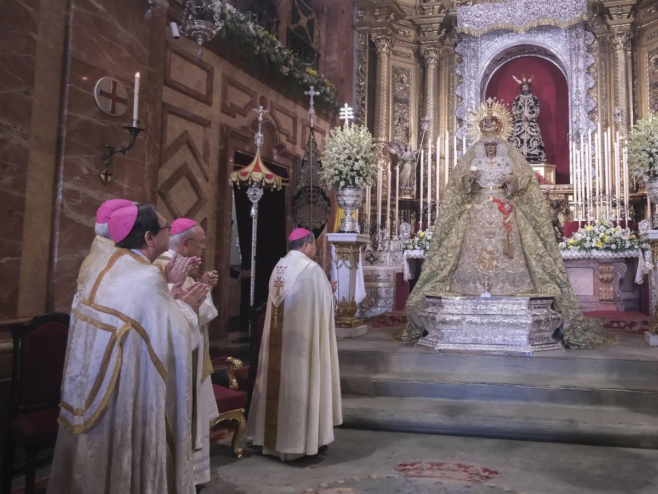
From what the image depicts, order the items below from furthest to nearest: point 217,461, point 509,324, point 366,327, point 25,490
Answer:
point 366,327 > point 509,324 > point 217,461 > point 25,490

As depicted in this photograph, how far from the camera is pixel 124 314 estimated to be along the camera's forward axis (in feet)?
7.52

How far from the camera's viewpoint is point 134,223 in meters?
2.42

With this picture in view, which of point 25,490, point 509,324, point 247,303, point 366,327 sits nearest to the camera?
point 25,490

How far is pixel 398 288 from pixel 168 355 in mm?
7184

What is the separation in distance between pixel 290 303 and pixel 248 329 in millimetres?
3841

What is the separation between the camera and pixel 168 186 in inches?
257

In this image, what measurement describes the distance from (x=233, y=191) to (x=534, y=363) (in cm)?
472

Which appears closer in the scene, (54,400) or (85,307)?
(85,307)

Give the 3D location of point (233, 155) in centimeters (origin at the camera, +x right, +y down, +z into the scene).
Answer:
(-131, -125, 780)

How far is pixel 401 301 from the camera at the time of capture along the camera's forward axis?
934 cm

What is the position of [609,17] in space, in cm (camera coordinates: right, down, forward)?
(552, -452, 1123)

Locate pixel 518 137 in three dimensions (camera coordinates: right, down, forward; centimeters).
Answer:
(395, -228, 1188)

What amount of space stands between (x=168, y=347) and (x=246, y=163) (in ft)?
20.2

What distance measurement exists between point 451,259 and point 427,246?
2.35m

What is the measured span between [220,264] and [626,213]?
20.8ft

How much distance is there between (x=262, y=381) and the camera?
4.24 metres

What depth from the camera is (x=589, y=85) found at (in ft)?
37.7

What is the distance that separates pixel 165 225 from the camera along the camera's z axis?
252 centimetres

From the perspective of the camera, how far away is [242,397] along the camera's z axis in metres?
4.21

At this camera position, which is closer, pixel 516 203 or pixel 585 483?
pixel 585 483

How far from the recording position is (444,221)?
6.92 meters
